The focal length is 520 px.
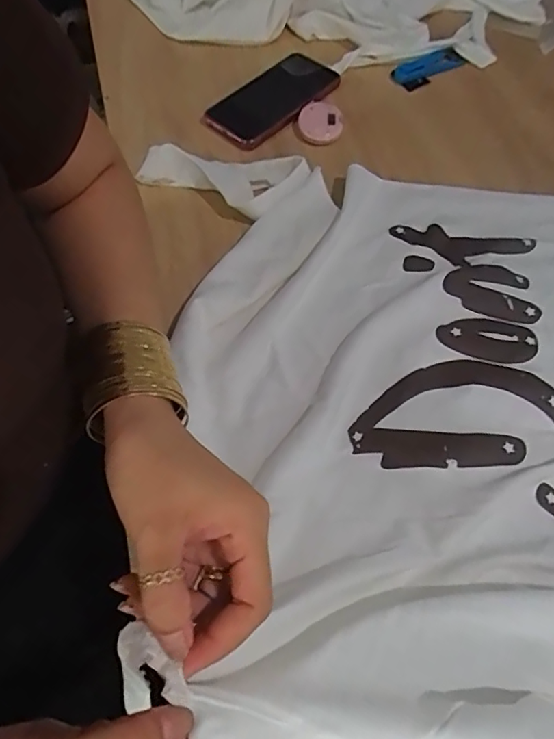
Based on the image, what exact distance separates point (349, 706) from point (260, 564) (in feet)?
0.254

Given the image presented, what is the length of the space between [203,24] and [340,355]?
514 millimetres

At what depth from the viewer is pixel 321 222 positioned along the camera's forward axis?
51.0 cm

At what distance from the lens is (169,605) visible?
213 millimetres

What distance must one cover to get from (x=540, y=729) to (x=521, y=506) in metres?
0.166

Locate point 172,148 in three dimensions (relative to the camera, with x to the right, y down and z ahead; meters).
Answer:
(-0.107, -0.227, 0.533)

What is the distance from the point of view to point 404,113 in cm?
61.3

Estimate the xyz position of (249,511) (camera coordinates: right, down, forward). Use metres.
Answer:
(-0.012, 0.065, 0.238)

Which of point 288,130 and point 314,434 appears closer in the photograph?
point 314,434

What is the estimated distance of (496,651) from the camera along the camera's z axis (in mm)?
304

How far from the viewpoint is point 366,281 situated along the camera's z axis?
1.622 feet

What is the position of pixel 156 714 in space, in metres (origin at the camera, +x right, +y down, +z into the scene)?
(-0.046, 0.133, 0.200)

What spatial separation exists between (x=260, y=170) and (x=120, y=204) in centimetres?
25.1

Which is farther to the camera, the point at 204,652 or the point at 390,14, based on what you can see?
the point at 390,14

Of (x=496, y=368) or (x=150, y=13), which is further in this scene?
(x=150, y=13)

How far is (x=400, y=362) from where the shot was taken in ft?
1.463

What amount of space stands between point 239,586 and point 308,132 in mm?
510

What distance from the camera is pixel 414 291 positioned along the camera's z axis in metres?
0.486

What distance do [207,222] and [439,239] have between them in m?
0.236

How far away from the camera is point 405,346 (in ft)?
1.487

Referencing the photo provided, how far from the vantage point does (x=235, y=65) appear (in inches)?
25.97

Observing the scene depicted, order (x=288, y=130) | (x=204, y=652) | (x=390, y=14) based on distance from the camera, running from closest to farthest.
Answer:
1. (x=204, y=652)
2. (x=288, y=130)
3. (x=390, y=14)

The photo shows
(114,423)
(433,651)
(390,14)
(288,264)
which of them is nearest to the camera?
(114,423)
